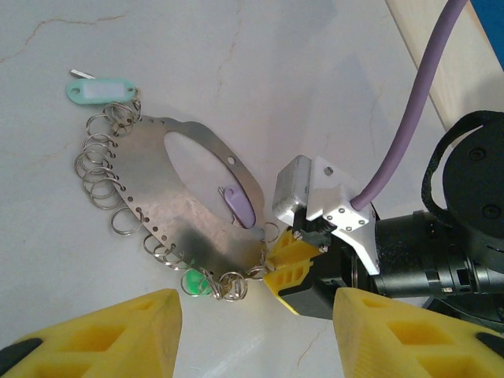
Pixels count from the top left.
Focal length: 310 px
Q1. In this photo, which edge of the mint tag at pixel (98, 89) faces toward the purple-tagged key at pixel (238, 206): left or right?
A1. right

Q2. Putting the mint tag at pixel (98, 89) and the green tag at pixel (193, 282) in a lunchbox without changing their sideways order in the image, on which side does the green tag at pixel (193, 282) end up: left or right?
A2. right

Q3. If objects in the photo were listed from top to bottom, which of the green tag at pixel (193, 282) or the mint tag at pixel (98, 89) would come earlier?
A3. the mint tag

